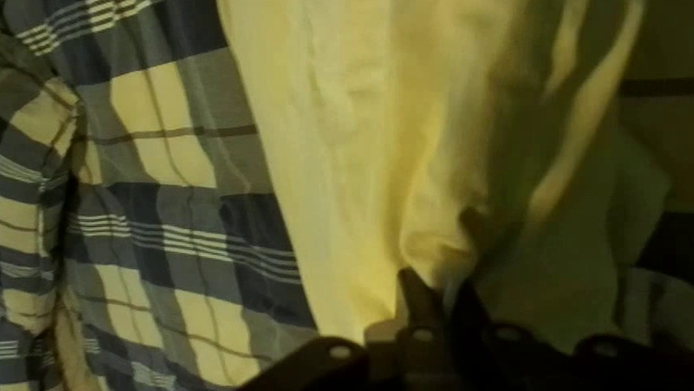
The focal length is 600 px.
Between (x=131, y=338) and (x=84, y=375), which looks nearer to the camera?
(x=131, y=338)

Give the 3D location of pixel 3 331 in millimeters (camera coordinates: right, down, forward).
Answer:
(-782, 309, 1318)

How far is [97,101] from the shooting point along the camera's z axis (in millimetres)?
750

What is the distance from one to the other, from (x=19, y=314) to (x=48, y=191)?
43.1 centimetres

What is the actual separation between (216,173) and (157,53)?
133mm

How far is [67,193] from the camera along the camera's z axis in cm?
104.6

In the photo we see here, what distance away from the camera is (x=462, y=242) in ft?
0.502

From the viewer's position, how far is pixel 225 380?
0.761m

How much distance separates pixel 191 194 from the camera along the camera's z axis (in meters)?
0.676

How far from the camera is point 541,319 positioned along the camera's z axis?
174 millimetres

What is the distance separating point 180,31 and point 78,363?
3.448ft

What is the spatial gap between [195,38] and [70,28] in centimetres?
29.1

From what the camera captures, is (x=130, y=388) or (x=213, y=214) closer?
(x=213, y=214)

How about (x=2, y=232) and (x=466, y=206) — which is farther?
(x=2, y=232)

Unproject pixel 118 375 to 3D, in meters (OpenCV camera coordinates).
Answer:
(-0.431, 0.341, 1.094)

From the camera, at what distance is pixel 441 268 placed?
15.4 cm

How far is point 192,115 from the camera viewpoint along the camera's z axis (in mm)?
601
